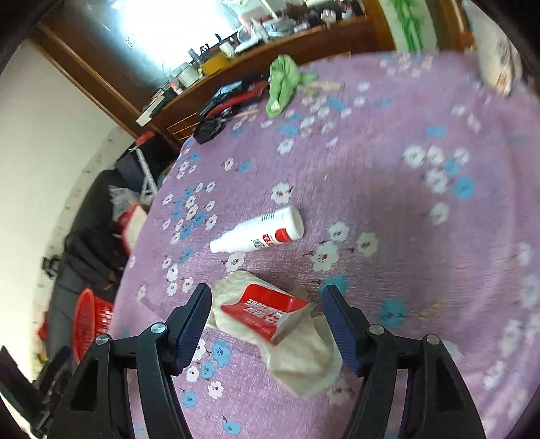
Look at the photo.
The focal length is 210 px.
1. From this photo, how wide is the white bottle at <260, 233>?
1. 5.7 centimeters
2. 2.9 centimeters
2.
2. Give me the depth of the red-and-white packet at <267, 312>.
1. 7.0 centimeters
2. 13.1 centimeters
2.
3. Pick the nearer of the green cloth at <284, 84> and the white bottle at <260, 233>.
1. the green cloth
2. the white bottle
2.
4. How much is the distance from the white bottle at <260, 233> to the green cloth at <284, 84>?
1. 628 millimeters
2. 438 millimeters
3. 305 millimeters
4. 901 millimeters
3.
